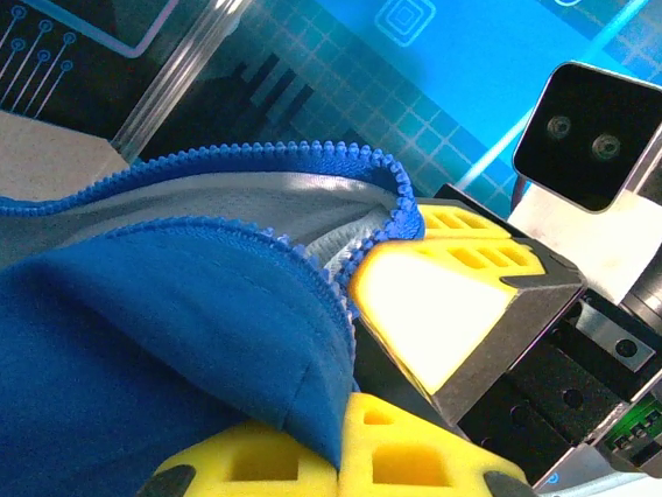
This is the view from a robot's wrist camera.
camera range gap pixel 567,12 over pixel 277,268 - 53.1 cm.
camera range gap pixel 92,173 over pixel 307,447 - 58.6 cm.
camera range gap pixel 450,239 over pixel 82,310 - 4.8 cm.
range to pixel 65,401 - 7.8 cm.
pixel 307,447–pixel 65,401 distance - 4.4 cm.
3D distance between pixel 450,239 and pixel 567,12 - 64.7 cm.
